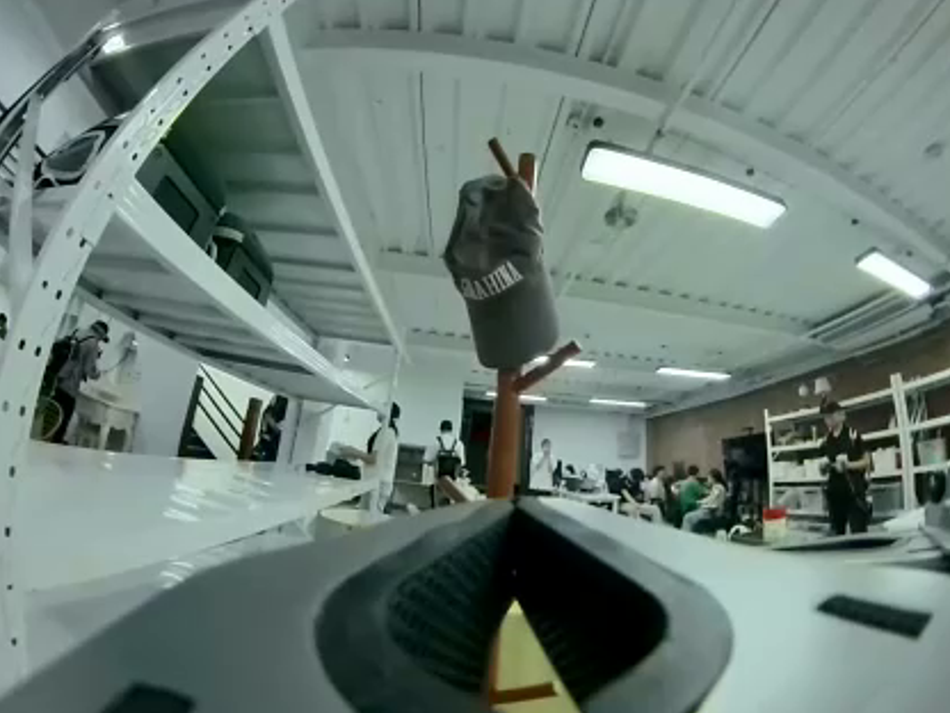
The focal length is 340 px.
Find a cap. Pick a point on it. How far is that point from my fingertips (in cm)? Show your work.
Where the fingertips would meet: at (532, 492), depth: about 11.0 cm
Cap: at (494, 247), depth: about 38.5 cm
Ahead = object depth - fingertip depth = 38.5 - 11.0 = 27.5 cm
Right of the fingertips: about -2.4 cm
Down from the fingertips: about -15.2 cm
Total distance = sqrt(ahead^2 + right^2 + down^2) = sqrt(27.5^2 + (-2.4)^2 + (-15.2)^2) = 31.5 cm
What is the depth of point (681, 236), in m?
2.346
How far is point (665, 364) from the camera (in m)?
4.485
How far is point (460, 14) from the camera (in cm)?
112.6
